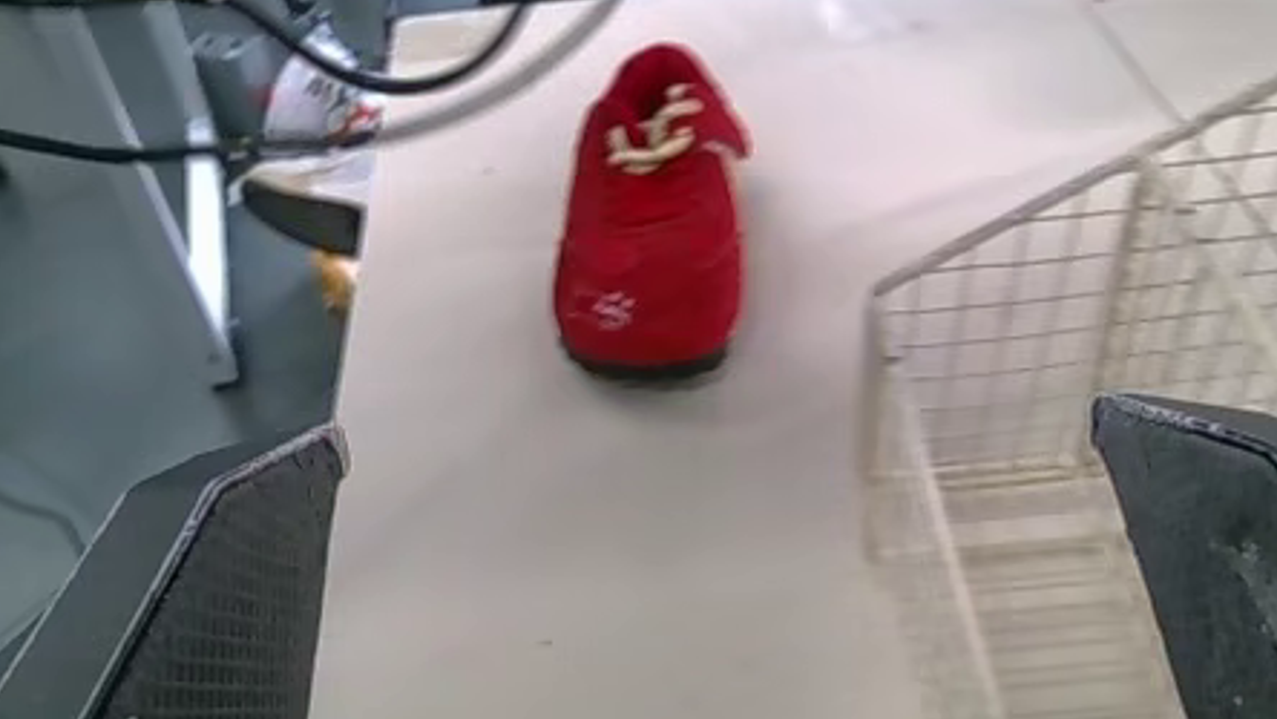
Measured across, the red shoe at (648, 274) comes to 6cm.
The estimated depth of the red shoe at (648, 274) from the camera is 41cm.
